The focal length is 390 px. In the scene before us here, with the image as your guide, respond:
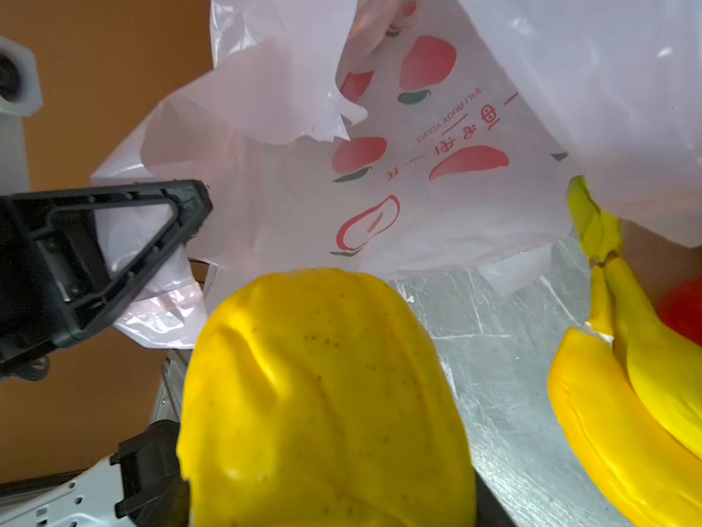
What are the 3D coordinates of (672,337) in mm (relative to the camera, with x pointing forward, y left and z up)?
(148, -119, -25)

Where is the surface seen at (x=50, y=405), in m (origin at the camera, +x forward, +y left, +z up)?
(0.609, 0.483, -0.213)

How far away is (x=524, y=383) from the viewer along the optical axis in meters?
0.28

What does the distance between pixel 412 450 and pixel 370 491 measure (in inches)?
0.41

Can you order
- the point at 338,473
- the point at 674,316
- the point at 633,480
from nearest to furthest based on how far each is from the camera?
the point at 338,473
the point at 633,480
the point at 674,316

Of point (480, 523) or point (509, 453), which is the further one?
point (509, 453)

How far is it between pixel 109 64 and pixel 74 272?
0.49 meters

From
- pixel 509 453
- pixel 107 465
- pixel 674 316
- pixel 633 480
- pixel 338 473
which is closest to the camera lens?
pixel 338 473

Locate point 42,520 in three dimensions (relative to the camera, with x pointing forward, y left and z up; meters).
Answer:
(0.342, 0.277, -0.215)

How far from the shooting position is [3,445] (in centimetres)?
58.4

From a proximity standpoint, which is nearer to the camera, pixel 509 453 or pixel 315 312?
pixel 315 312

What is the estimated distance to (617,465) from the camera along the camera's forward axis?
151 mm

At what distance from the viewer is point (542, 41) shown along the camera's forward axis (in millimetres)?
94

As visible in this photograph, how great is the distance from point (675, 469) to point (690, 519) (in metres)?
0.01

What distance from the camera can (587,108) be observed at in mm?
100

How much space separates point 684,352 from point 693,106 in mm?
95

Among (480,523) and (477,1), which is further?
(477,1)

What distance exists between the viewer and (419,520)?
0.224 ft

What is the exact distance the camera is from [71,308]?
163mm

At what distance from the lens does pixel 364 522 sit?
0.07 metres

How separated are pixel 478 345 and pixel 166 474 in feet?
1.04

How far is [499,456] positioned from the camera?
11.19 inches

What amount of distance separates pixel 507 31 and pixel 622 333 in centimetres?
12.6
